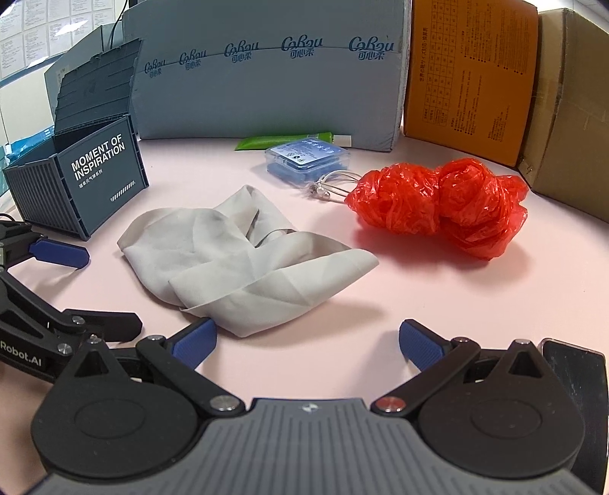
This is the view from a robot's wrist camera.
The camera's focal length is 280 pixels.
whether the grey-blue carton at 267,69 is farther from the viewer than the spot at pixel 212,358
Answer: yes
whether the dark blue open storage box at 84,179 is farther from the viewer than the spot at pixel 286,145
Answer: no
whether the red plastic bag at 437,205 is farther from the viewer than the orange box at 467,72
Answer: no
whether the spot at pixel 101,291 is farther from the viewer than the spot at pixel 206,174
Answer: no
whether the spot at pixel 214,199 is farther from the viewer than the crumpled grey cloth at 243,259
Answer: yes
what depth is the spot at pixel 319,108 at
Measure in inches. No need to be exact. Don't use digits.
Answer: thirteen inches
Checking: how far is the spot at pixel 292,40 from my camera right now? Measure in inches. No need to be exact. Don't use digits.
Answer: eleven inches
